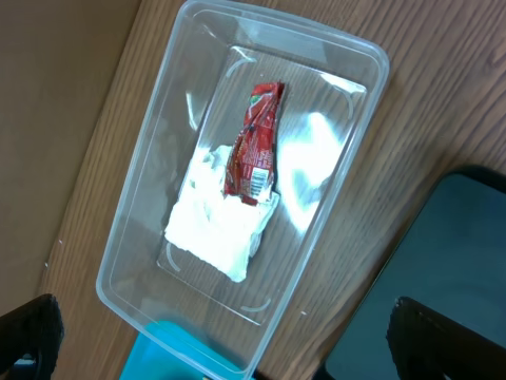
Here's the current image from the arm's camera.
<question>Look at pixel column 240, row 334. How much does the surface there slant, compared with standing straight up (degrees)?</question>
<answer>90</answer>
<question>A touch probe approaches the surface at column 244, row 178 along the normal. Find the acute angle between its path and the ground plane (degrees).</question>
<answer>87</answer>
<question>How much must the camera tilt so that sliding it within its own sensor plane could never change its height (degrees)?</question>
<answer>18</answer>
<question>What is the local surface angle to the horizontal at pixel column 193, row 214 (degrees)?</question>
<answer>4</answer>
